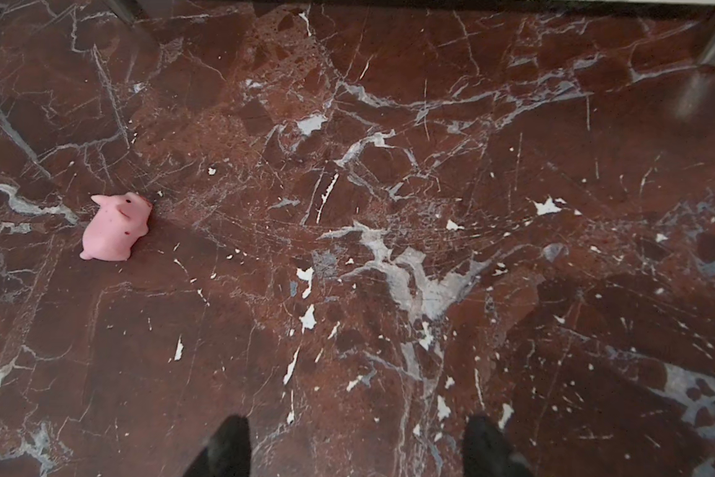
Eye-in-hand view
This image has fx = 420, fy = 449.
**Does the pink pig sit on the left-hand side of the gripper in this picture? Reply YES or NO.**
YES.

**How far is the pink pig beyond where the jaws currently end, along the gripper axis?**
6.9 inches.

